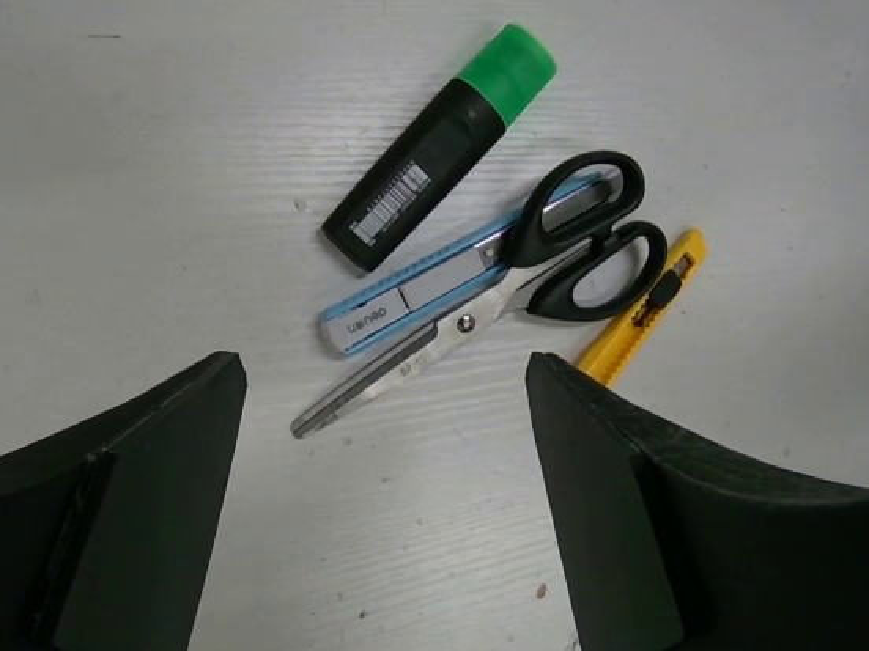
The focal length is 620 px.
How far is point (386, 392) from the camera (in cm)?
22.2
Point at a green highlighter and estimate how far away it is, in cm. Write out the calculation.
Location: (468, 117)
Opposite edges: (344, 251), (537, 42)
Size in pixels = √((537 − 344)² + (251 − 42)²) = 284 px
Real size ≈ 10.4 cm
Depth = focal length × real size / size in pixels = 620 × 10.4 / 284 = 22.7 cm
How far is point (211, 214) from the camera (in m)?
0.207
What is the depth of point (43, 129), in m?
0.194
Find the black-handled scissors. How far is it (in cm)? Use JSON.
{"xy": [548, 261], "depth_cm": 22.6}
